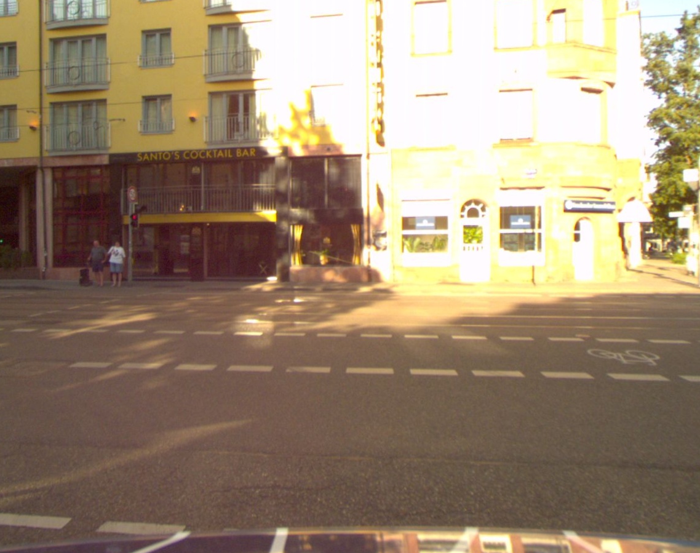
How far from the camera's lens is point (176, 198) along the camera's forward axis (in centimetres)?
2238

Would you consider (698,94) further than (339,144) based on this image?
Yes

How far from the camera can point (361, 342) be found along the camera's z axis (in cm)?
917

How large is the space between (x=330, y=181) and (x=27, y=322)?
13.2m

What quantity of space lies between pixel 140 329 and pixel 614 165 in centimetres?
1907

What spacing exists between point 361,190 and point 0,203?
2439 centimetres

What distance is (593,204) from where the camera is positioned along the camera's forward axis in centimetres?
2170

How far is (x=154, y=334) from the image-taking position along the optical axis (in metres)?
9.78

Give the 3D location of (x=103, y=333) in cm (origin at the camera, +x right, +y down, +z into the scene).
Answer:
(-450, 104, 978)

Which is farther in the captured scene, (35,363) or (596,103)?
(596,103)

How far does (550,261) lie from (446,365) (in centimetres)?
1518

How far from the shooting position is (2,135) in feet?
73.3

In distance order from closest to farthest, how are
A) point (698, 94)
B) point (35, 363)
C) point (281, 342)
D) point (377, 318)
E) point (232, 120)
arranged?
point (35, 363) → point (281, 342) → point (377, 318) → point (232, 120) → point (698, 94)

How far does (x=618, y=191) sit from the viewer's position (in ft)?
81.5

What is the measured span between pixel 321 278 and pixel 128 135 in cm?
985

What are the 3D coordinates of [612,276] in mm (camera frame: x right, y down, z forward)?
(9819, -54, 22725)

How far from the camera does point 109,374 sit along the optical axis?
6.84m

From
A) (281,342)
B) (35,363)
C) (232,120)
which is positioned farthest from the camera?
(232,120)

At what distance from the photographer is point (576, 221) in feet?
70.7

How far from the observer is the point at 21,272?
74.2 feet

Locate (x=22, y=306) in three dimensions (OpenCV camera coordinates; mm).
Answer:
(-8991, 813, 14399)

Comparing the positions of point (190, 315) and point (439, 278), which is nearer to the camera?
point (190, 315)

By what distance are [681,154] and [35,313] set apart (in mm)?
54823
